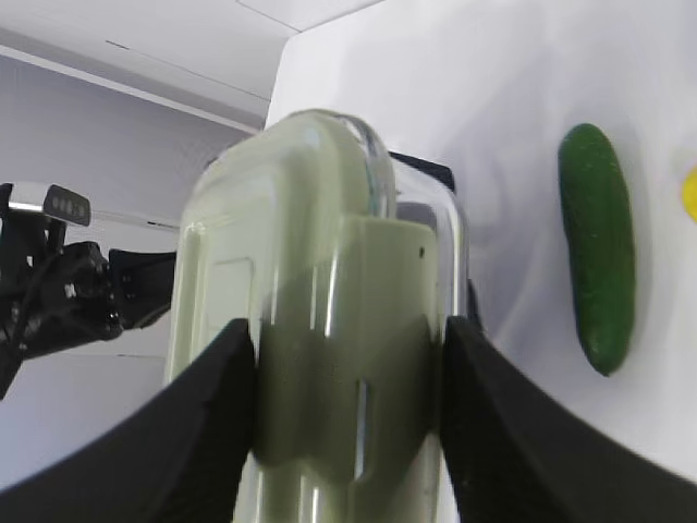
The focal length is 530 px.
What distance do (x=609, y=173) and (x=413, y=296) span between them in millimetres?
315

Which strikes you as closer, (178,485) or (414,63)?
(178,485)

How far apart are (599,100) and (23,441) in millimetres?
1458

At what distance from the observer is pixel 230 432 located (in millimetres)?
94

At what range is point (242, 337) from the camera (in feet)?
0.345

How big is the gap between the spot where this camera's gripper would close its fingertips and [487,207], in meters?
0.392

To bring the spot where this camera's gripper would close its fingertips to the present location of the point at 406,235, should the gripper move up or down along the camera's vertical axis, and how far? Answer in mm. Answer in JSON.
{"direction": "up", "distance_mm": 27}

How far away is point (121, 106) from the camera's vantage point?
117.1 centimetres

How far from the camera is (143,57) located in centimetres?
99.7

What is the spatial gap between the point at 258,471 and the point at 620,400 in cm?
33.1

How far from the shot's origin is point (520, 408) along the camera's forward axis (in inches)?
3.21

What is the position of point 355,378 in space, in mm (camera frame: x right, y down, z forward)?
(1, 25, 99)

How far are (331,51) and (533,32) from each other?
0.363m

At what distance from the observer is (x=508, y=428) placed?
76 millimetres

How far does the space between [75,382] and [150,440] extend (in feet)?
4.989

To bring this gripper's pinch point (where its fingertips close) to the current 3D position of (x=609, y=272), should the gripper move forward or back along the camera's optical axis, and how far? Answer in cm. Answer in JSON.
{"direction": "forward", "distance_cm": 23.0}

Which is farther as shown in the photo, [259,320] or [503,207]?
[503,207]

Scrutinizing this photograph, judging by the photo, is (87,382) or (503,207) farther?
(87,382)

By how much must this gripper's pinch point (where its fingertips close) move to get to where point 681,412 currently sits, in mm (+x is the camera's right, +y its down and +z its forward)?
(206, 80, 212)

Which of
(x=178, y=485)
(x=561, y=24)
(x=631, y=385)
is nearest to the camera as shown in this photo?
(x=178, y=485)

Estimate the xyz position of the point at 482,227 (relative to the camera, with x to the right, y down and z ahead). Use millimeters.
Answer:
(120, -14, 487)

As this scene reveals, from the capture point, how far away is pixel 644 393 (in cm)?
35.3

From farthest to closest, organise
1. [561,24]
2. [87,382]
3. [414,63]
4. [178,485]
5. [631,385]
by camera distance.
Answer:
[87,382] > [414,63] > [561,24] > [631,385] > [178,485]

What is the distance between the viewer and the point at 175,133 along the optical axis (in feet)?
4.072

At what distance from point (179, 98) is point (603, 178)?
1.009 meters

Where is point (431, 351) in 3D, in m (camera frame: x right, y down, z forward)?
(0.017, 0.022, 0.110)

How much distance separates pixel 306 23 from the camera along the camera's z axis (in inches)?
32.45
